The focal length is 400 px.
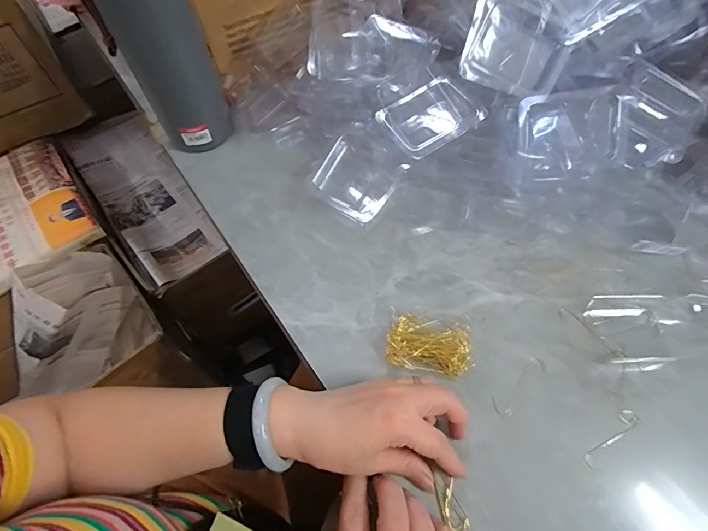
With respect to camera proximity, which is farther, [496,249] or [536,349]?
[496,249]

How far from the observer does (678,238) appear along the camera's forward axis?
0.410m

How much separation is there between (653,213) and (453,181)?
20.8 centimetres

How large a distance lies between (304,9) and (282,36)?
0.144ft

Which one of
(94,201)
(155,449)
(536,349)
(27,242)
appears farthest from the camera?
(94,201)

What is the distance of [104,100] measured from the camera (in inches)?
43.17

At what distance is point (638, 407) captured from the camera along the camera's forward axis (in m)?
0.339

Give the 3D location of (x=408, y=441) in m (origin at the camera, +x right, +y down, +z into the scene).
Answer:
(0.039, 0.125, 0.284)

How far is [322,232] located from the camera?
44.7 centimetres

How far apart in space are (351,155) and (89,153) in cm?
87.5

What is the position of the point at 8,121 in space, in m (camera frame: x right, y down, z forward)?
(-0.782, -0.327, 0.904)

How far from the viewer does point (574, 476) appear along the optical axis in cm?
31.6

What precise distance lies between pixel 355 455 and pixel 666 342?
306 mm

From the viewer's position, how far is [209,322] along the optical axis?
99.4 centimetres

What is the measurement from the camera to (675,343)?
1.204ft

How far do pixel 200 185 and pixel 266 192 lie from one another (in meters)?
0.090

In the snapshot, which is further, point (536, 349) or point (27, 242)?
point (27, 242)

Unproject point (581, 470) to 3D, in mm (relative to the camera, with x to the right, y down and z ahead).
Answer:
(181, 163, 317)

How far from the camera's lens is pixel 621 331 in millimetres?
375

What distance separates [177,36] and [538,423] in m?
0.554

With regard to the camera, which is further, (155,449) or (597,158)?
(597,158)

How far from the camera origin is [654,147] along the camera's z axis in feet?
1.347

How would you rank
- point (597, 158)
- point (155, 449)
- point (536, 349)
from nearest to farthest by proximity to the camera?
1. point (155, 449)
2. point (536, 349)
3. point (597, 158)
